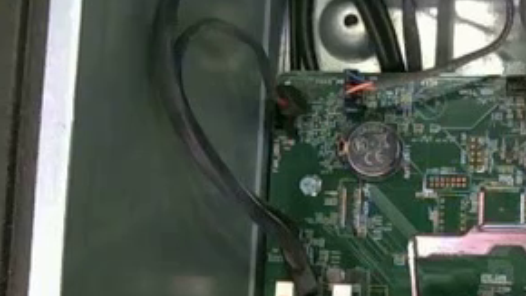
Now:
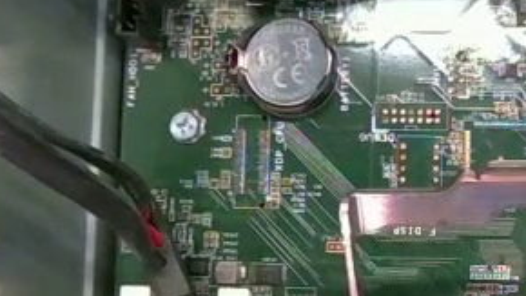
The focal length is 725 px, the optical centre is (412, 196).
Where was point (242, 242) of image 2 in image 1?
[342, 257]
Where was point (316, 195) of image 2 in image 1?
[388, 229]
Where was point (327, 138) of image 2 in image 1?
[396, 195]
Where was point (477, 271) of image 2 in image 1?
[486, 278]
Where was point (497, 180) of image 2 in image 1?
[491, 233]
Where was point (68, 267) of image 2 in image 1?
[244, 270]
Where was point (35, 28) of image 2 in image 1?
[236, 135]
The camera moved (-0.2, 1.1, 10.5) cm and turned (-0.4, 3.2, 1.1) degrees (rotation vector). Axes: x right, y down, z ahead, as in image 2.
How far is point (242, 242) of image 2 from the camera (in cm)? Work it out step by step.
Same point in image 1: (342, 257)
Lens distortion: small
Without the rotation = (342, 257) rotated by (0.4, -3.2, -1.1) degrees = (302, 254)
Parallax in x = 302 − 242 = 60 px
Pixels from centre = 302 − 412 = -110 px
Depth = (focal length × move right − pixels from centre × move ahead) ÷ parallax = (725 × (-0.2) − (-110) × 10.5) ÷ 60 = (-145 − (-1155)) ÷ 60 = 1010 ÷ 60 = 16.8 cm
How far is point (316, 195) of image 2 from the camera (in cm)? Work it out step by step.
Same point in image 1: (388, 229)
Lens distortion: small
Without the rotation = (388, 229) rotated by (0.4, -3.2, -1.1) degrees = (348, 225)
Parallax in x = 348 − 316 = 32 px
Pixels from centre = 348 − 412 = -64 px
Depth = (focal length × move right − pixels from centre × move ahead) ÷ parallax = (725 × (-0.2) − (-64) × 10.5) ÷ 32 = (-145 − (-672)) ÷ 32 = 527 ÷ 32 = 16.5 cm
